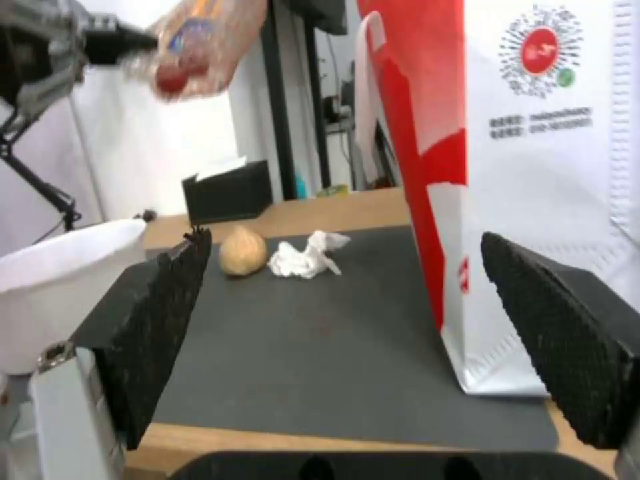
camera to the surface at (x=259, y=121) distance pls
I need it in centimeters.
109.6cm

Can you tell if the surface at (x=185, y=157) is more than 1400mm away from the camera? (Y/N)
N

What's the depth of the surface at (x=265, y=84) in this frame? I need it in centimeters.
114.6cm

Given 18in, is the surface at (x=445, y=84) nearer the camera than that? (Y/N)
Y

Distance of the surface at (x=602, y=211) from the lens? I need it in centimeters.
21.2cm

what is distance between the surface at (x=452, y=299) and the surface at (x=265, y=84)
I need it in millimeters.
1030mm

